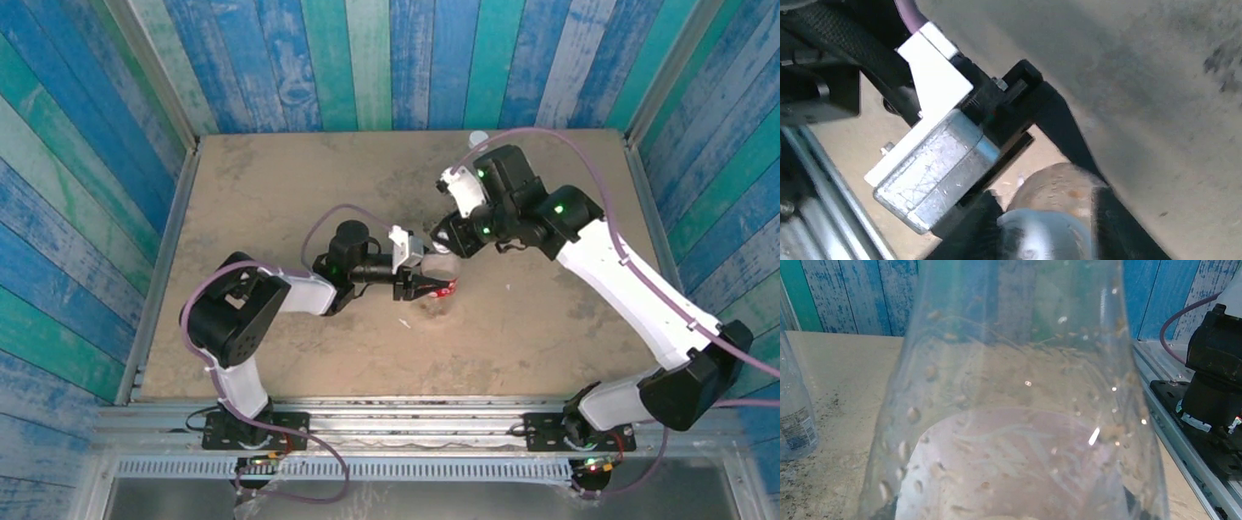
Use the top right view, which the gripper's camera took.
Straight-line range from the fingertips to the pale grey bottle cap seen at (1046, 257): 0.015 m.
